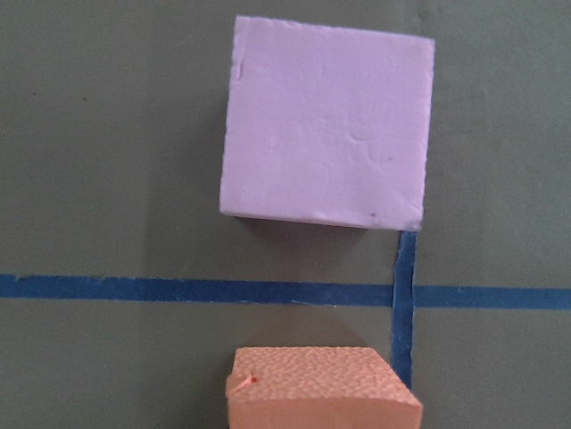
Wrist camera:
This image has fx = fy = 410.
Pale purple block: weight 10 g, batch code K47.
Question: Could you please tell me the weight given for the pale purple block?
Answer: The weight given for the pale purple block is 10 g.

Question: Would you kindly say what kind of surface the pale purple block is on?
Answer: The pale purple block is on a dark grey surface.

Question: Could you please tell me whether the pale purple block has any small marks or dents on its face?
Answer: Yes, there are a few small marks and dents on its face.

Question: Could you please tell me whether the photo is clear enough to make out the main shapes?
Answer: Yes, the main shapes are clear enough to make out, though the picture is slightly soft.

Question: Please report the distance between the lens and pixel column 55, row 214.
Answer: 17.4 cm.

